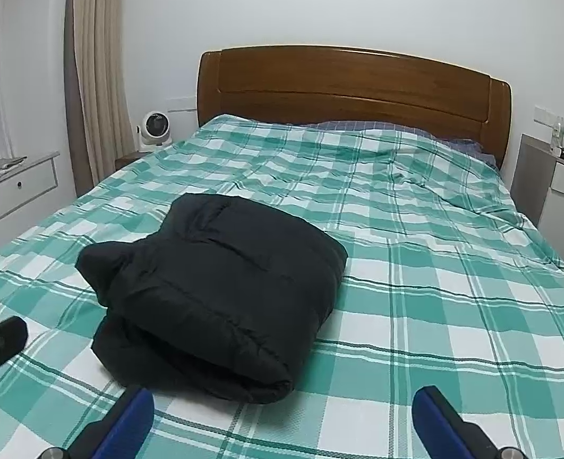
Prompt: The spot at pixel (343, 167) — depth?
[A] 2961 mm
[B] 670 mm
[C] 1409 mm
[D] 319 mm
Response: C

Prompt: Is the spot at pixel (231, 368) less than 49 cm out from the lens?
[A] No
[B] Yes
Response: B

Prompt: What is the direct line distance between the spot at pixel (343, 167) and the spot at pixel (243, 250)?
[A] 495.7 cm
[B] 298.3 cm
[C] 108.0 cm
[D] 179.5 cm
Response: C

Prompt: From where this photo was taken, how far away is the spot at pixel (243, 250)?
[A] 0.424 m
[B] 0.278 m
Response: A

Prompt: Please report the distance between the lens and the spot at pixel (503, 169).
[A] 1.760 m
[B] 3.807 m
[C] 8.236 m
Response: A

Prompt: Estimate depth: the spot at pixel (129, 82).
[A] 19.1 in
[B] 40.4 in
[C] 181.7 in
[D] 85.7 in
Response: D

